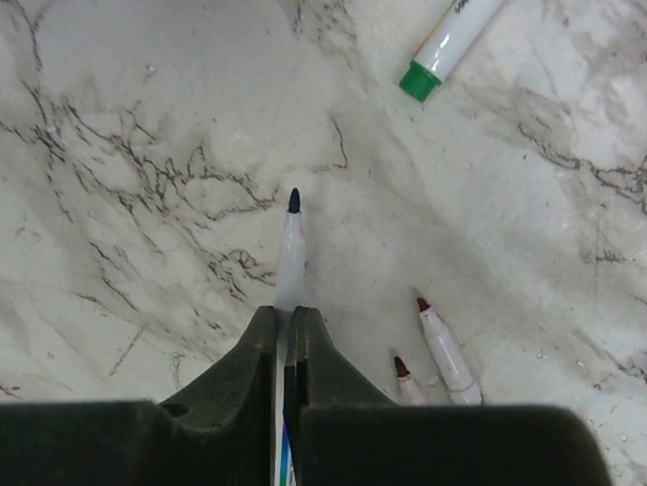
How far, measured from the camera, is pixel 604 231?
0.142 meters

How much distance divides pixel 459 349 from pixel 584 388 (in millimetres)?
42

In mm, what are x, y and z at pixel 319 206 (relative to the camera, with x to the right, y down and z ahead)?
(-1, -12, 155)

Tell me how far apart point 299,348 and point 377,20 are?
9.3 centimetres

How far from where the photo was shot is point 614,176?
0.138 m

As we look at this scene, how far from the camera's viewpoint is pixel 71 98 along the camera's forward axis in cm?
15.9

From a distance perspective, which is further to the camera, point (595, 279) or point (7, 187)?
point (7, 187)

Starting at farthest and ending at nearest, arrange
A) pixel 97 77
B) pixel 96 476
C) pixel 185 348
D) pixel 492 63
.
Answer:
pixel 185 348 > pixel 97 77 > pixel 492 63 > pixel 96 476

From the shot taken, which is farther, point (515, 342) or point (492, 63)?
point (515, 342)

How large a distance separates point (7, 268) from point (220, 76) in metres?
0.116

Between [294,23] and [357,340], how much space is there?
0.103m

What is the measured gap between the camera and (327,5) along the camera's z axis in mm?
138

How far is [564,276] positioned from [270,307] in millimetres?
90

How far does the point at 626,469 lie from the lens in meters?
0.163

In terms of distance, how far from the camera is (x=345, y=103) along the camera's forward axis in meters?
0.144

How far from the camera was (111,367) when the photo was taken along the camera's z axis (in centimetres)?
18.8

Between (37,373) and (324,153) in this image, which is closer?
(324,153)

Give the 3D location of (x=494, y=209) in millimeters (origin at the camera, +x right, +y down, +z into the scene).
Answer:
(51, -10, 146)

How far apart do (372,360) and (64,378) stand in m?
0.129

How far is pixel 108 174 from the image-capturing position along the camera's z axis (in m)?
0.164

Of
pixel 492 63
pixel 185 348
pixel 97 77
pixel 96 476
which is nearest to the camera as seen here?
pixel 96 476

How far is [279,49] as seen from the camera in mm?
143

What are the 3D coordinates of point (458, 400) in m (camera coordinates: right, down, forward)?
(0.046, 0.055, 0.166)
